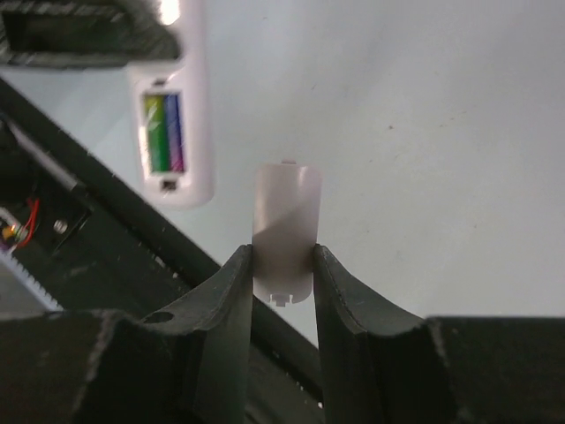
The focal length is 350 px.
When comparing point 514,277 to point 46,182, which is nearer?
point 514,277

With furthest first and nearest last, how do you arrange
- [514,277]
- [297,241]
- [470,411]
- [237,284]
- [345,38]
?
[345,38] > [514,277] > [297,241] > [237,284] > [470,411]

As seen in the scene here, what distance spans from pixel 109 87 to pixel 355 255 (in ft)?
1.251

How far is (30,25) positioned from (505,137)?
0.441 metres

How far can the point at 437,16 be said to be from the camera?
0.417 metres

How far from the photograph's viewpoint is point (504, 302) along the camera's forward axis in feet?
1.202

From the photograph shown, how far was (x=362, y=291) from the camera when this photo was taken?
93mm

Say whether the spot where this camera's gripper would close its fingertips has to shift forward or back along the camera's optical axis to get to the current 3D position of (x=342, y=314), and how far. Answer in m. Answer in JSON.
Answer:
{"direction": "back", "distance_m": 0.073}

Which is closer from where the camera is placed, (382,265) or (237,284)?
(237,284)

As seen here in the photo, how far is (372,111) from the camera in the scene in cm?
40.6

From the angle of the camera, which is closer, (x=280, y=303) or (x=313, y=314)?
(x=280, y=303)

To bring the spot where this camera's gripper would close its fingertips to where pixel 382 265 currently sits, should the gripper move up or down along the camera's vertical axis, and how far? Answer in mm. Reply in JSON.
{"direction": "down", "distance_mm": 40}

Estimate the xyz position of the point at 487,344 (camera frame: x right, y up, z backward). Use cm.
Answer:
(1.9, -1.2, -3.3)

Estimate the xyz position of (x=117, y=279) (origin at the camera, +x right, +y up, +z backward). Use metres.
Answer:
(-0.199, -0.077, -0.406)

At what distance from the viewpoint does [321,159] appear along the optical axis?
0.404 metres

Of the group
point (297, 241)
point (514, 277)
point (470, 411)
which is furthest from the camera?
point (514, 277)

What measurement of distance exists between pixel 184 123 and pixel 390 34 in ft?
1.107

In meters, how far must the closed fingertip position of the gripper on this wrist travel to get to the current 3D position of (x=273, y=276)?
0.013

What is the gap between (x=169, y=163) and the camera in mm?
199

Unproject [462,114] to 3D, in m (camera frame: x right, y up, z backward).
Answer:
(0.206, 0.118, -0.402)

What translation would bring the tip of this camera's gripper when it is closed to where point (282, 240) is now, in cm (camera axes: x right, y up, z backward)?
(-0.1, 0.6, 0.0)

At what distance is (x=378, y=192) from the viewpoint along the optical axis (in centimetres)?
39.9

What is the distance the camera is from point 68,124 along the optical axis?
0.448m

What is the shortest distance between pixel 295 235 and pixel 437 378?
11.8 cm

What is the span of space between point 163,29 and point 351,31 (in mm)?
315

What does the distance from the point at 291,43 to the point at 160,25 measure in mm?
289

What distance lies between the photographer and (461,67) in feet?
1.338
